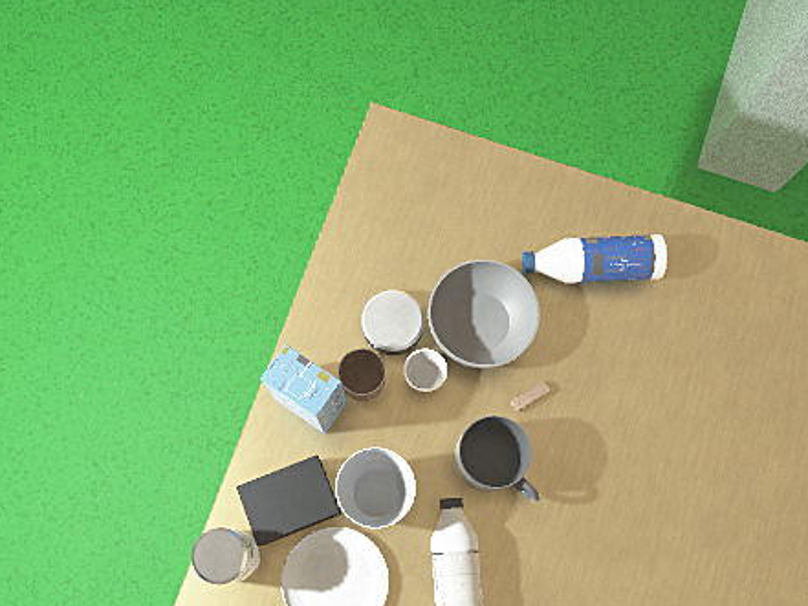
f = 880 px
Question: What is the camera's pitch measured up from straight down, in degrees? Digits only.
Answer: 16

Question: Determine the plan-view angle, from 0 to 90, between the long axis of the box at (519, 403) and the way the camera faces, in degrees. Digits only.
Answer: 53

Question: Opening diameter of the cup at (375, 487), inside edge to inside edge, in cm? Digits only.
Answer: 9

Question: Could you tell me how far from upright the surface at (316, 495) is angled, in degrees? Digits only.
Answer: 90

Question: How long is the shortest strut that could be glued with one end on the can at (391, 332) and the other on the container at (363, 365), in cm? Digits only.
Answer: 1

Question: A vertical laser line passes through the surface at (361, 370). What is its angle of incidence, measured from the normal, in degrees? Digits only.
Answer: 1

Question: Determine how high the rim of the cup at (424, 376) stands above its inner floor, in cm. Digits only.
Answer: 4

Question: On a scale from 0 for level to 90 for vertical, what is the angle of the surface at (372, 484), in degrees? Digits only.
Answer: 1

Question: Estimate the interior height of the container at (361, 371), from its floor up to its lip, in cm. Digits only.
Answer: 5

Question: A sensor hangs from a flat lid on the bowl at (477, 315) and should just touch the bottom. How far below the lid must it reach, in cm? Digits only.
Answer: 5

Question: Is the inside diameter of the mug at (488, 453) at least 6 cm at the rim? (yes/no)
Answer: Yes.

